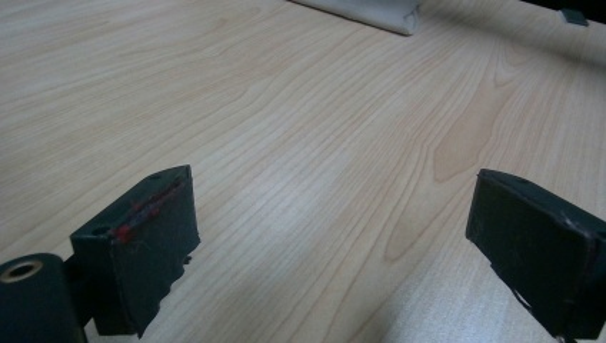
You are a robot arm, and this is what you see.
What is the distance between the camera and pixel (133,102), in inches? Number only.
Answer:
7.4
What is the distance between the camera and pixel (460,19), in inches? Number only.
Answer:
12.8
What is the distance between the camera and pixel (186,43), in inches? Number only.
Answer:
9.5
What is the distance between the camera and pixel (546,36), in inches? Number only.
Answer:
12.3
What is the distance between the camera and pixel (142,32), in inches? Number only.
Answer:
9.8
